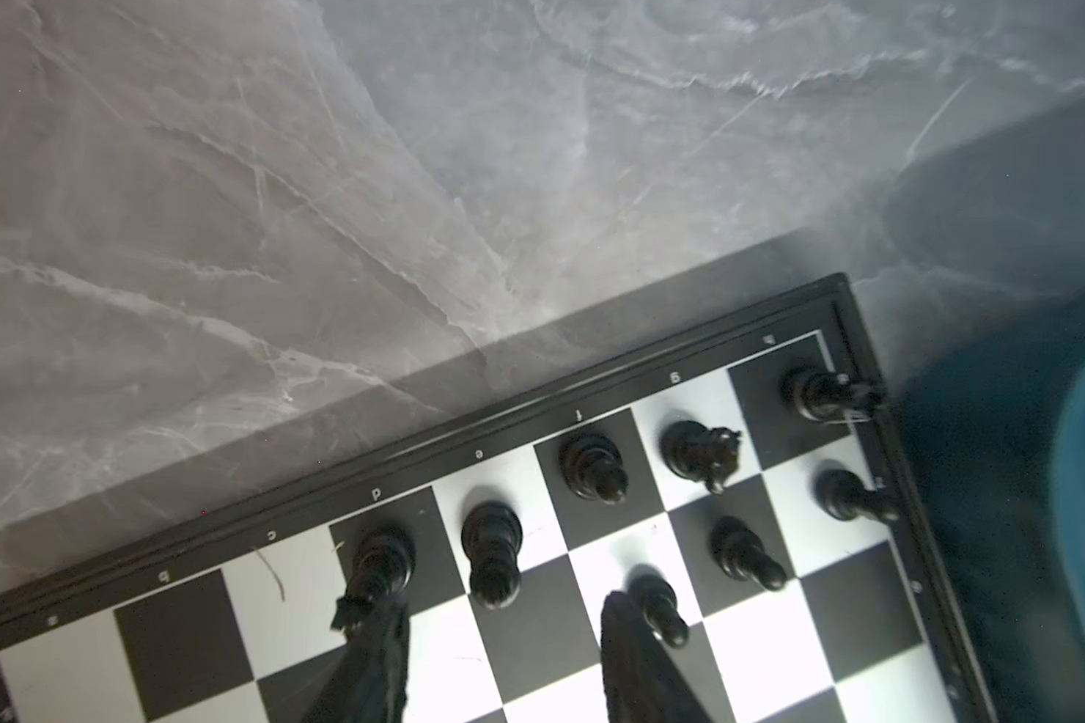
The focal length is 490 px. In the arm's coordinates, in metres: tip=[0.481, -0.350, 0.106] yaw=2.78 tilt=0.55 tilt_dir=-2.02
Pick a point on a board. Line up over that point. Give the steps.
Board: pixel (144, 671)
Where the gripper would land: (496, 561)
Offset right in the image ≈ -0.109 m
Offset up in the image ≈ -0.041 m
Image right, in the arm's axes = (cos(yaw), sin(yaw)) = (cos(2.78), sin(2.78)) = (-0.935, 0.354)
Image up, in the arm's axes = (-sin(yaw), cos(yaw)) = (-0.354, -0.935)
Move = offset right × image right + offset up × image up = -0.109 × (-0.935, 0.354) + (-0.041) × (-0.354, -0.935) = (0.116, 0.000) m
Target = tip + move = (0.481, -0.350) + (0.116, 0.000) = (0.597, -0.350) m
Length of the move = √(0.116² + 0.000²) = 0.116 m
Lined up already (within 0.02 m)? 0.116 ≥ 0.02, so no
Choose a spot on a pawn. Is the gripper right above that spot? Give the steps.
Pawn: pixel (843, 497)
Where the gripper would land: (496, 561)
Offset right in the image ≈ 0.112 m
Offset up in the image ≈ 0.008 m
Image right, in the arm's axes = (cos(yaw), sin(yaw)) = (cos(2.78), sin(2.78)) = (-0.935, 0.354)
Image up, in the arm's axes = (-sin(yaw), cos(yaw)) = (-0.354, -0.935)
Move = offset right × image right + offset up × image up = 0.112 × (-0.935, 0.354) + 0.008 × (-0.354, -0.935) = (-0.108, 0.032) m
Target = tip + move = (0.481, -0.350) + (-0.108, 0.032) = (0.373, -0.318) m
Length of the move = √((-0.108)² + 0.032²) = 0.113 m
Lined up (within 0.02 m)? 0.113 ≥ 0.02, so no
